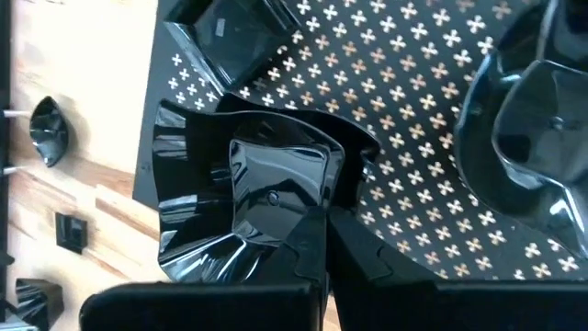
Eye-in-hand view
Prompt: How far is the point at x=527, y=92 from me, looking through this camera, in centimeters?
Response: 12.1 centimeters

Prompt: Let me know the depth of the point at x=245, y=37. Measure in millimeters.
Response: 170 millimeters

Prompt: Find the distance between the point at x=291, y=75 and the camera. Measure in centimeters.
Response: 17.6 centimeters

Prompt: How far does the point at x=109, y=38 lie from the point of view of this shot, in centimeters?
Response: 41.5 centimeters

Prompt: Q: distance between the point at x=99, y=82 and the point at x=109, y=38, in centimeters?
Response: 6.6 centimeters

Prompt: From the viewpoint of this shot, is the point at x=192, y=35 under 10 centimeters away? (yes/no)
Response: no

